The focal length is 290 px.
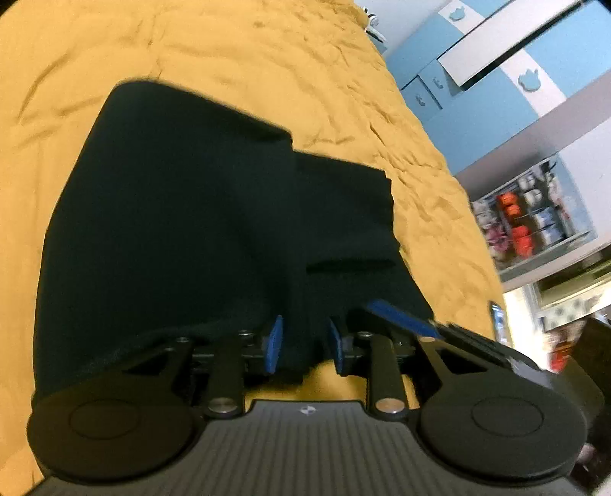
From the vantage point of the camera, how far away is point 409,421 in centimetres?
5.5

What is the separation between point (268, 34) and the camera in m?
0.399

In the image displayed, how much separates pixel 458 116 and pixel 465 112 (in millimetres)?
56

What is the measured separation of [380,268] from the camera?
0.225m

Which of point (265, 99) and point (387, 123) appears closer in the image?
point (265, 99)

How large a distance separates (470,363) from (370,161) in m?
0.314

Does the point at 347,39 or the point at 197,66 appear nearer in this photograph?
the point at 197,66

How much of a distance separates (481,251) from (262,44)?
50.2 cm

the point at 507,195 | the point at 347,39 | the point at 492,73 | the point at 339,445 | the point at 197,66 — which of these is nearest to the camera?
the point at 339,445

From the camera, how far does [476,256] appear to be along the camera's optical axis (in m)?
0.390

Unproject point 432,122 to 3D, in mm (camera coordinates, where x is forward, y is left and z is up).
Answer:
(1430, -780, 765)

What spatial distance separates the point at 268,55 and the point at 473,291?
1.503 feet

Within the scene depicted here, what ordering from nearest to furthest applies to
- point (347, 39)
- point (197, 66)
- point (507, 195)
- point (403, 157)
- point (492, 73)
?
point (197, 66) → point (403, 157) → point (347, 39) → point (492, 73) → point (507, 195)

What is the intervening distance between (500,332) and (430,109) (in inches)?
61.45

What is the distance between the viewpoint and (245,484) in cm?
3.9

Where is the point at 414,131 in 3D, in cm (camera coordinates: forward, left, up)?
(52.0, -23.7, 25.0)

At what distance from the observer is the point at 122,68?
8.33 inches

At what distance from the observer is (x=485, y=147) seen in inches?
45.18

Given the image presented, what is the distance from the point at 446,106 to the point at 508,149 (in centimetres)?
45.1

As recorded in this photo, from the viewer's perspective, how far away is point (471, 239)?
412mm

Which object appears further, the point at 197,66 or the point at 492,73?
the point at 492,73

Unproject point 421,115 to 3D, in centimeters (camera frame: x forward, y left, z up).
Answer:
(151.9, -75.5, 85.4)

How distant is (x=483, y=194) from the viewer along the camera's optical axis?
1.470m
